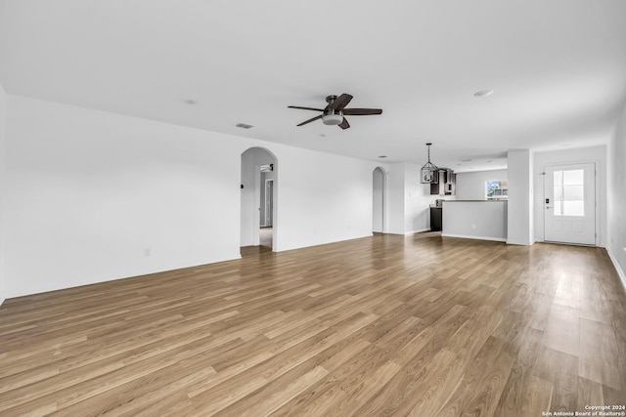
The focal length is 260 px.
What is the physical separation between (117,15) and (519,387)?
3.71 metres

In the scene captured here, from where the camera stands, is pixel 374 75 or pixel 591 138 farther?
pixel 591 138

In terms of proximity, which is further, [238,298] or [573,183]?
[573,183]

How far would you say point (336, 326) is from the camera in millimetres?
2502

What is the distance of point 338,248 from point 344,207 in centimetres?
172

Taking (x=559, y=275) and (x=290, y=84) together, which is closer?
(x=290, y=84)

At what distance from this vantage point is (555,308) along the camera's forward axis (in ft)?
9.46

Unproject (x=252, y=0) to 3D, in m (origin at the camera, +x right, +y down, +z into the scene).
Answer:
(-0.40, -1.39, 1.77)

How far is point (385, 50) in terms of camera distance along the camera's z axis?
2.33 meters

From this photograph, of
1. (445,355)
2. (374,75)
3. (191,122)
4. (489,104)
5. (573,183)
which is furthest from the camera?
(573,183)

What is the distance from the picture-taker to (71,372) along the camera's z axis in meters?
1.85

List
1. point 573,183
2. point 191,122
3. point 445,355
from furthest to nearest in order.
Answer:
point 573,183 > point 191,122 > point 445,355

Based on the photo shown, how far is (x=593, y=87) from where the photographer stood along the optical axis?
3.06 meters

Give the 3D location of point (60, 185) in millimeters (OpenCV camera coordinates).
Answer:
(-3449, -320, 3609)

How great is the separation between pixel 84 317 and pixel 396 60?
404 centimetres

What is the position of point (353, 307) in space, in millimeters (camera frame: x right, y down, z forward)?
(454, 1105, 2959)

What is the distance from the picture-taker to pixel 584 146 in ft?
21.3

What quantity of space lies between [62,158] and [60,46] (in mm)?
1954

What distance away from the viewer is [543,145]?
20.8ft

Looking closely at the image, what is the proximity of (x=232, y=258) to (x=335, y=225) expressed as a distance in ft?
10.8

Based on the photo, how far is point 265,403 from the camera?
60.8 inches

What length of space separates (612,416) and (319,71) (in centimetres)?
324

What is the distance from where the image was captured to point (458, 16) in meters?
1.88
